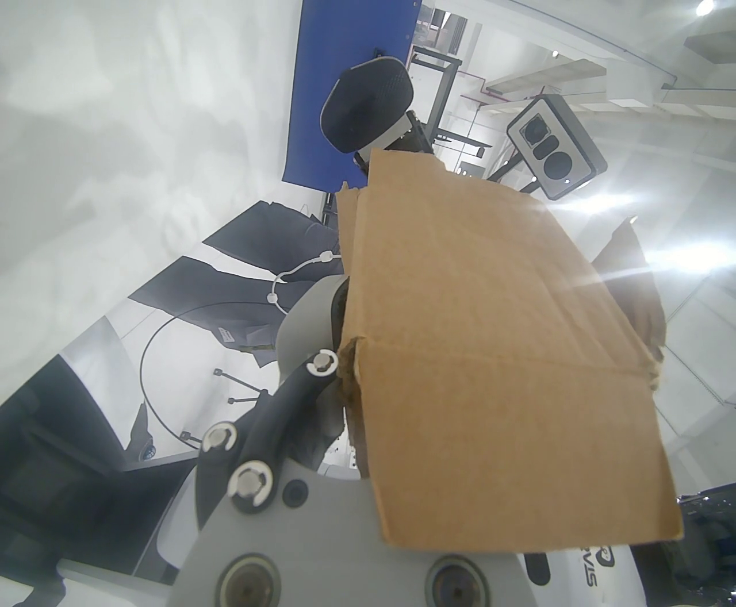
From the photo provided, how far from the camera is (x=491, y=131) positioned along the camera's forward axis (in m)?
6.321

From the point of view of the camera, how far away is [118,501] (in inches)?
20.21

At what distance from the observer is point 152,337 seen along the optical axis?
3.858 ft

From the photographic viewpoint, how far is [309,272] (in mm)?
765

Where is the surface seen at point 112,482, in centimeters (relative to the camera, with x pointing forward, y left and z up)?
(53.2, 51.2, -37.3)

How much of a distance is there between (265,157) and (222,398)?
2.322 meters

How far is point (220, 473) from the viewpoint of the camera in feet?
0.210

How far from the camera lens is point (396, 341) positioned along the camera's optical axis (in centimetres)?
7.1

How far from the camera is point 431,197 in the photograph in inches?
4.51

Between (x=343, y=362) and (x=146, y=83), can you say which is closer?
(x=343, y=362)

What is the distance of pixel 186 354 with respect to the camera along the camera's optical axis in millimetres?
1631

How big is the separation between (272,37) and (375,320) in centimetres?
45.8

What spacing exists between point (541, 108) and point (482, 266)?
0.559ft

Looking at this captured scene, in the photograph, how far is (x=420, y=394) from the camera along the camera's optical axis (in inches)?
2.54

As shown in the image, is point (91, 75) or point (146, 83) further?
point (146, 83)

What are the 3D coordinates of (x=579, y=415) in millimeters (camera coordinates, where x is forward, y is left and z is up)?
(64, -54, -27)

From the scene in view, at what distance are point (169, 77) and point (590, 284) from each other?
30.2 cm

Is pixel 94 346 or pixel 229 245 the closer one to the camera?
pixel 94 346

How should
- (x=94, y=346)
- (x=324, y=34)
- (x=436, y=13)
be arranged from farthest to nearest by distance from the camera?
(x=436, y=13) > (x=94, y=346) > (x=324, y=34)

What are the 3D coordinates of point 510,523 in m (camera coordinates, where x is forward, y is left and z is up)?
(0.053, -0.031, -0.044)

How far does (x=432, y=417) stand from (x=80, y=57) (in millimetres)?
244

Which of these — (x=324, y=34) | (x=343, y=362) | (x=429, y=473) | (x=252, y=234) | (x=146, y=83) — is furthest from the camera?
(x=252, y=234)

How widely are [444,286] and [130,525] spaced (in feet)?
2.444
